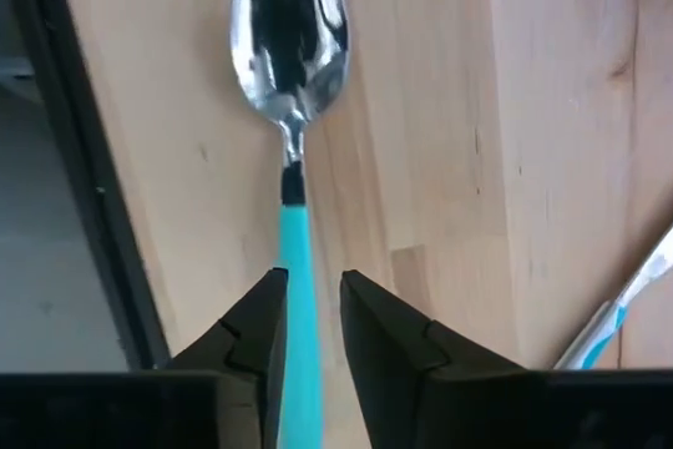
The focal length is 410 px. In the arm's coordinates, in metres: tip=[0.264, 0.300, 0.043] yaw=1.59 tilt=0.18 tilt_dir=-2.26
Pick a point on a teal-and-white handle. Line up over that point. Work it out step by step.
Teal-and-white handle: pixel (300, 260)
Where the gripper would land: (326, 235)
Offset right in the picture ~ -0.010 m
Offset up in the picture ~ -0.007 m
Picture right, in the arm's axes = (cos(yaw), sin(yaw)) = (cos(1.59), sin(1.59)) = (-0.019, 1.000)
Picture up, in the arm's axes = (-sin(yaw), cos(yaw)) = (-1.000, -0.019)
Move = offset right * picture right + offset up * picture up = -0.010 * (-0.019, 1.000) + (-0.007) * (-1.000, -0.019) = (0.007, -0.010) m
Goal = tip + move = (0.264, 0.300) + (0.007, -0.010) = (0.271, 0.290) m
Distance to move = sqrt(0.007**2 + (-0.010)**2) = 0.012 m
Lined up already (within 0.02 m)? 0.012 < 0.02, so yes
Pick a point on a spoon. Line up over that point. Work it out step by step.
Spoon: pixel (289, 33)
Where the gripper would land: (326, 235)
Offset right in the picture ~ -0.015 m
Offset up in the picture ~ 0.073 m
Picture right, in the arm's axes = (cos(yaw), sin(yaw)) = (cos(1.59), sin(1.59)) = (-0.019, 1.000)
Picture up, in the arm's axes = (-sin(yaw), cos(yaw)) = (-1.000, -0.019)
Move = offset right * picture right + offset up * picture up = -0.015 * (-0.019, 1.000) + 0.073 * (-1.000, -0.019) = (-0.073, -0.016) m
Goal = tip + move = (0.264, 0.300) + (-0.073, -0.016) = (0.191, 0.284) m
Distance to move = sqrt((-0.073)**2 + (-0.016)**2) = 0.075 m
Lined up already (within 0.02 m)? 0.075 >= 0.02, so no
